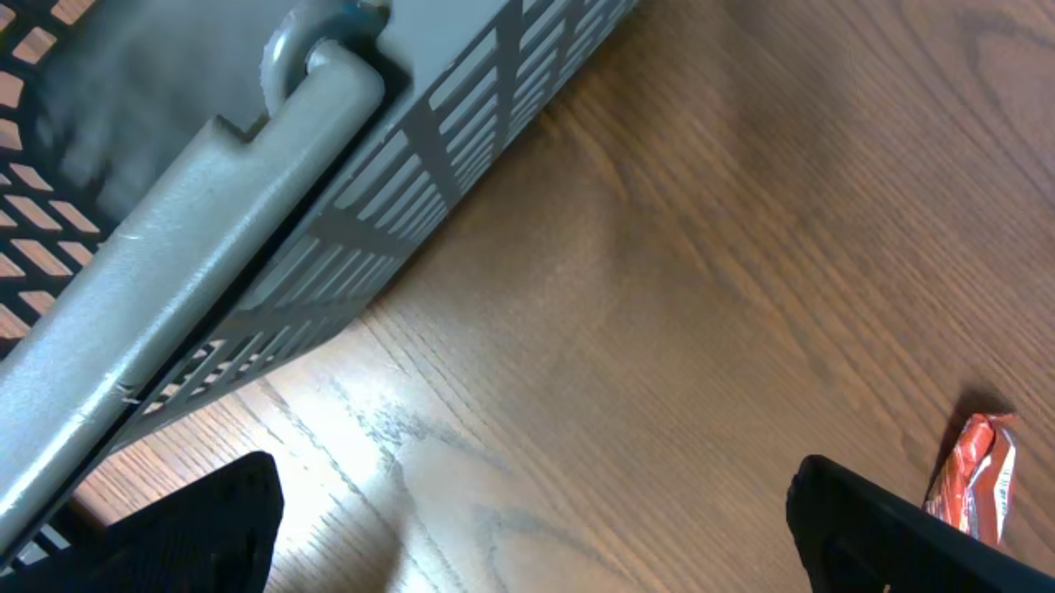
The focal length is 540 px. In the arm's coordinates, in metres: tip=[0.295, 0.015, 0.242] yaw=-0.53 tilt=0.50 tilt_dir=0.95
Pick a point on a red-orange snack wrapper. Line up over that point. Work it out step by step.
Red-orange snack wrapper: at (968, 499)
Spot straight below the gripper: (509, 367)
Gap right in the image ≈ 0.283 m
Gap up in the image ≈ -0.076 m
Image right, in the arm's axes = (cos(yaw), sin(yaw)) = (cos(-0.53), sin(-0.53)) = (0.863, -0.506)
Image up, in the arm's axes = (-sin(yaw), cos(yaw)) = (0.506, 0.863)
Move = gap right × image right + gap up × image up = 0.283 × (0.863, -0.506) + (-0.076) × (0.506, 0.863) = (0.206, -0.209) m
Target = tip + move = (0.295, 0.015) + (0.206, -0.209) = (0.501, -0.194) m
Length of the move = √(0.206² + (-0.209)²) = 0.293 m
Lined up before moving (within 0.02 m)? 0.293 ≥ 0.02, so no
